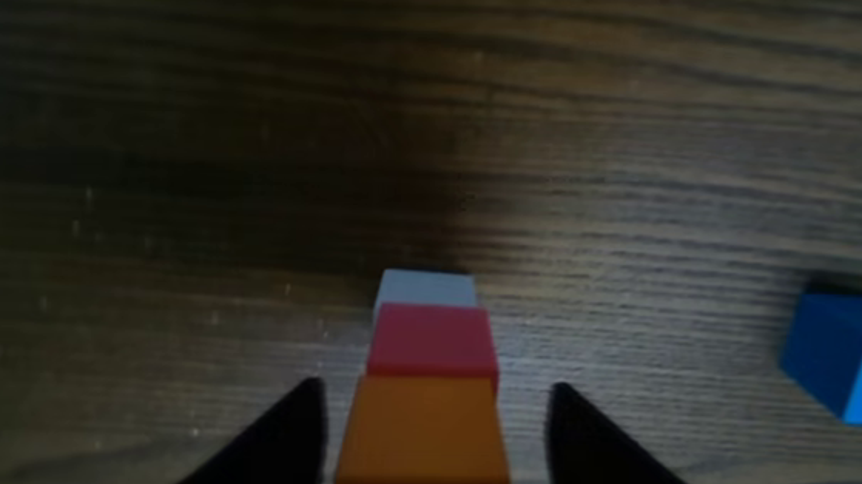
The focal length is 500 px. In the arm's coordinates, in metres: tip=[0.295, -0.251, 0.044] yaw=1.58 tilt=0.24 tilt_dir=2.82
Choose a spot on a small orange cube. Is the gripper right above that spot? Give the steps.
Small orange cube: pixel (420, 441)
Where the gripper would land: (429, 305)
Gap right in the picture ≈ -0.002 m
Gap up in the picture ≈ 0.009 m (as if seen from straight overhead; perspective puts the point's pixel below the landing spot)
Picture right, in the arm's axes = (cos(yaw), sin(yaw)) = (cos(1.58), sin(1.58)) = (-0.009, 1.000)
Picture up, in the arm's axes = (-sin(yaw), cos(yaw)) = (-1.000, -0.009)
Move = gap right × picture right + gap up × picture up = -0.002 × (-0.009, 1.000) + 0.009 × (-1.000, -0.009) = (-0.009, -0.002) m
Target = tip + move = (0.295, -0.251) + (-0.009, -0.002) = (0.286, -0.253) m
Length of the move = √((-0.009)² + (-0.002)²) = 0.009 m
Lined up (within 0.02 m)? 0.009 < 0.02, so yes
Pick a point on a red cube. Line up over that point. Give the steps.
Red cube: pixel (432, 344)
Where the gripper would land: (429, 305)
Gap right in the picture ≈ 0.000 m
Gap up in the picture ≈ 0.011 m (as if seen from straight overhead; perspective puts the point's pixel below the landing spot)
Picture right, in the arm's axes = (cos(yaw), sin(yaw)) = (cos(1.58), sin(1.58)) = (-0.009, 1.000)
Picture up, in the arm's axes = (-sin(yaw), cos(yaw)) = (-1.000, -0.009)
Move = gap right × picture right + gap up × picture up = 0.000 × (-0.009, 1.000) + 0.011 × (-1.000, -0.009) = (-0.011, 0.000) m
Target = tip + move = (0.295, -0.251) + (-0.011, 0.000) = (0.284, -0.251) m
Length of the move = √((-0.011)² + 0.000²) = 0.011 m
Lined up already (within 0.02 m)? 0.011 < 0.02, so yes
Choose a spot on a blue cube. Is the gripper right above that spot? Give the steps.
Blue cube: pixel (861, 358)
Where the gripper would land: (429, 305)
Gap right in the picture ≈ 0.109 m
Gap up in the picture ≈ -0.004 m
Picture right, in the arm's axes = (cos(yaw), sin(yaw)) = (cos(1.58), sin(1.58)) = (-0.009, 1.000)
Picture up, in the arm's axes = (-sin(yaw), cos(yaw)) = (-1.000, -0.009)
Move = gap right × picture right + gap up × picture up = 0.109 × (-0.009, 1.000) + (-0.004) × (-1.000, -0.009) = (0.003, 0.109) m
Target = tip + move = (0.295, -0.251) + (0.003, 0.109) = (0.298, -0.142) m
Length of the move = √(0.003² + 0.109²) = 0.109 m
Lined up (within 0.02 m)? 0.109 ≥ 0.02, so no
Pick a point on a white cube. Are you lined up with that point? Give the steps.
White cube: pixel (424, 289)
Where the gripper would land: (429, 305)
Gap right in the picture ≈ -0.001 m
Gap up in the picture ≈ 0.009 m
Picture right, in the arm's axes = (cos(yaw), sin(yaw)) = (cos(1.58), sin(1.58)) = (-0.009, 1.000)
Picture up, in the arm's axes = (-sin(yaw), cos(yaw)) = (-1.000, -0.009)
Move = gap right × picture right + gap up × picture up = -0.001 × (-0.009, 1.000) + 0.009 × (-1.000, -0.009) = (-0.009, -0.001) m
Target = tip + move = (0.295, -0.251) + (-0.009, -0.001) = (0.286, -0.252) m
Length of the move = √((-0.009)² + (-0.001)²) = 0.009 m
Lined up (within 0.02 m)? 0.009 < 0.02, so yes
